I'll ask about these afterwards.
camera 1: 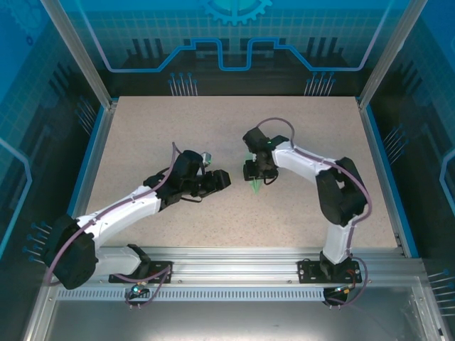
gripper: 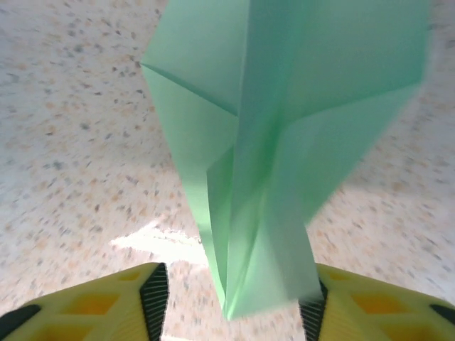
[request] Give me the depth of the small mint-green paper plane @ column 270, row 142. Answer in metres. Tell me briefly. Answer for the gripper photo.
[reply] About 0.127 m from the camera.
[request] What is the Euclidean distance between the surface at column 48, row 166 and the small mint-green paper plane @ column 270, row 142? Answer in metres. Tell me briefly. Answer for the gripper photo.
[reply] About 0.114 m apart.
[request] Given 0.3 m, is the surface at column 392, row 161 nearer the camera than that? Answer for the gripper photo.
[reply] Yes.
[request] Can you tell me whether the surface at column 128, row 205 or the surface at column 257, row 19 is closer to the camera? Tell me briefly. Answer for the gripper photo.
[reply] The closer one is the surface at column 257, row 19.
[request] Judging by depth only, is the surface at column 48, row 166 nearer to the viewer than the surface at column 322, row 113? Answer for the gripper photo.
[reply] No.
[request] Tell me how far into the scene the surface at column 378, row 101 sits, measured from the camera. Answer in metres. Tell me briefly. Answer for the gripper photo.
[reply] Its depth is about 0.118 m.
